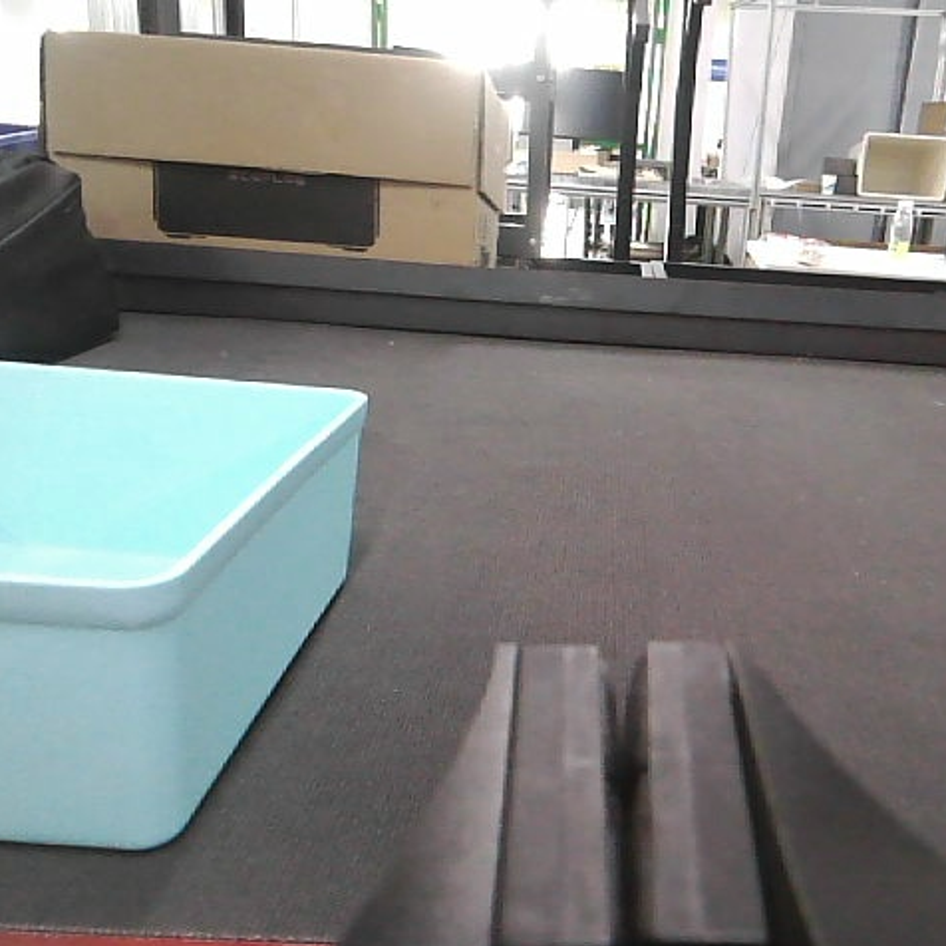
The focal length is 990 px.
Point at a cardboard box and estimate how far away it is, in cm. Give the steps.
Location: (259, 148)
Edges: (264, 247), (280, 43)
Apparent size = sqrt((280 - 264)^2 + (247 - 43)^2) = 205 px
Physical size: about 20.7 cm
Distance from the camera = focal length * physical size / apparent size = 990 * 20.7 / 205 = 100.0 cm
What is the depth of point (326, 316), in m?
1.08
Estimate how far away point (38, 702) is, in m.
0.32
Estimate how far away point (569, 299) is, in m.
1.10
